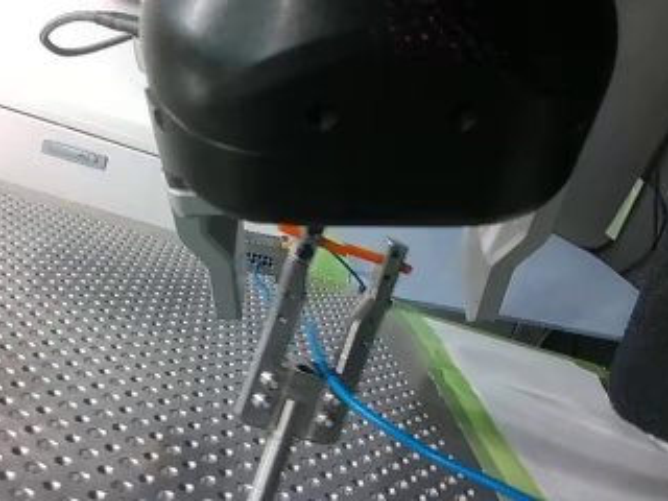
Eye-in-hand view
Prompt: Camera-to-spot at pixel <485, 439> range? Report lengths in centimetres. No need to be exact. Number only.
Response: 50

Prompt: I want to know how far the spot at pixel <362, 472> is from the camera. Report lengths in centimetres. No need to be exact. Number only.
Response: 38

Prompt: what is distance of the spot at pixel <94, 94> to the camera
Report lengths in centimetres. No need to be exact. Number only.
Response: 120

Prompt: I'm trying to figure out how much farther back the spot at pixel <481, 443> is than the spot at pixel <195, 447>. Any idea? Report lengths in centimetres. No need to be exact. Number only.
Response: 14

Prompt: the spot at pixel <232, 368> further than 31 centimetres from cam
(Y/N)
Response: Y

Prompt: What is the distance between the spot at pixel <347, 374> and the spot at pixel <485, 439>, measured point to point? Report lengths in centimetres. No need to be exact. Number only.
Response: 35

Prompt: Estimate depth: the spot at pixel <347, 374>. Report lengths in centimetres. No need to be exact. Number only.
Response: 18

